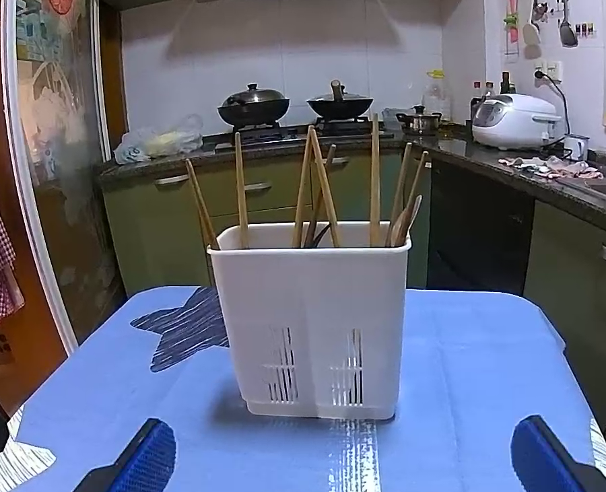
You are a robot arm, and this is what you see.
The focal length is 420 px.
1. Which is at less depth: the point at (x=282, y=202) or the point at (x=602, y=170)?
(1) the point at (x=602, y=170) (2) the point at (x=282, y=202)
1
2. Distance from camera: which is greater, the point at (x=11, y=334) or the point at (x=150, y=67)?
(1) the point at (x=11, y=334) (2) the point at (x=150, y=67)
2
3. The point at (x=282, y=202) to the point at (x=322, y=43), how far?
(1) 0.45 m (2) 2.11 m (3) 4.55 m (4) 0.98 m
4
4. How do the point at (x=322, y=43) and the point at (x=333, y=242) compare, which is closer to the camera?
(1) the point at (x=322, y=43) (2) the point at (x=333, y=242)
2
5. Estimate, in the real 3D scene, the distance from the point at (x=141, y=37) to the point at (x=150, y=67).
(1) 0.64 m (2) 0.35 m (3) 0.19 m
3
6. Using depth, how far is the point at (x=11, y=334) from the point at (x=333, y=242)?
(1) 0.79 m (2) 1.40 m
2
7. Where along the depth axis is the point at (x=141, y=37), counting from the camera?
(1) 0.43 m (2) 0.90 m (3) 1.89 m
3
